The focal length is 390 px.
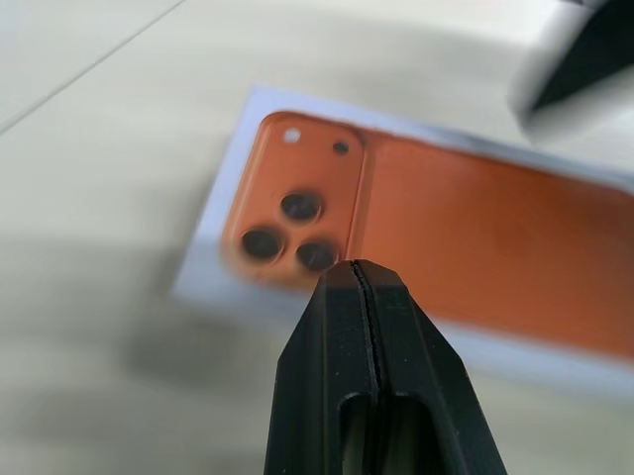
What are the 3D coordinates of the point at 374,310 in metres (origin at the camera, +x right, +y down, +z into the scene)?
(0.010, 0.013, 0.070)

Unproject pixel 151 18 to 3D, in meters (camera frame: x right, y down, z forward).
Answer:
(-0.124, -0.164, 0.287)

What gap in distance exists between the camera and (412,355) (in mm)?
62

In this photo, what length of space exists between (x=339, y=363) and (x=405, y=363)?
0.01m

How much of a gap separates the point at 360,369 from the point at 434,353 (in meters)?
0.01

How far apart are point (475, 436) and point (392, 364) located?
0.048ft

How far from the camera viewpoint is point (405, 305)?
71 millimetres

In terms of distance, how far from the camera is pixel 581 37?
0.389 feet

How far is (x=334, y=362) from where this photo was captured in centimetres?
6.0

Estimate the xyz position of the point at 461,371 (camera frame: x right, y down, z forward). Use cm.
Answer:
(2.3, 2.2, 6.3)

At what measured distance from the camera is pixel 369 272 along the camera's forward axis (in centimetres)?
8.2

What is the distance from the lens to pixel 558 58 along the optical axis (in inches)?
4.94

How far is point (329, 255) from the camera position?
0.12 m

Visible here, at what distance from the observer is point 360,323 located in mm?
67

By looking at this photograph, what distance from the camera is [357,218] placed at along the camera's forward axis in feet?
0.43

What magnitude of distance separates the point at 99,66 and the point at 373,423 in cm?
27.0
